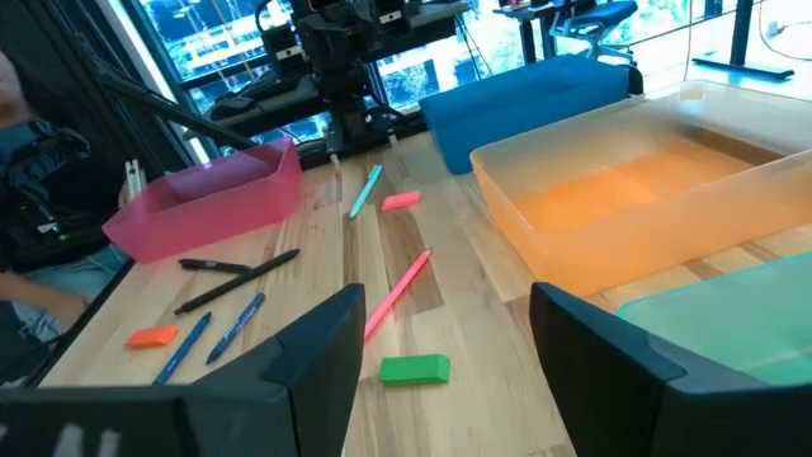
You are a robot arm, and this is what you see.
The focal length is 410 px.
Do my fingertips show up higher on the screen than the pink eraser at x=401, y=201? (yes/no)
No

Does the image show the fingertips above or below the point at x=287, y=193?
Below

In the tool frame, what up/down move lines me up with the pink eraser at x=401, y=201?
Down: 94 mm

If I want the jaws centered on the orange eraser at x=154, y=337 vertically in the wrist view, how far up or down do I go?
Down: 188 mm

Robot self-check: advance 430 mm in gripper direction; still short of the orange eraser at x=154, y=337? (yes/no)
No

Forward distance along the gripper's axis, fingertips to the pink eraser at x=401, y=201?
402 mm

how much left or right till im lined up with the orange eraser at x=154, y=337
Left: 271 mm

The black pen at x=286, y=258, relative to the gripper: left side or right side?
Left

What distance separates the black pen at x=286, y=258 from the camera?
474 mm

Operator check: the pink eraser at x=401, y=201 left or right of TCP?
Left

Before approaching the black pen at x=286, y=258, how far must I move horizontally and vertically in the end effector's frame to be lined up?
Left: 160 mm / down: 143 mm

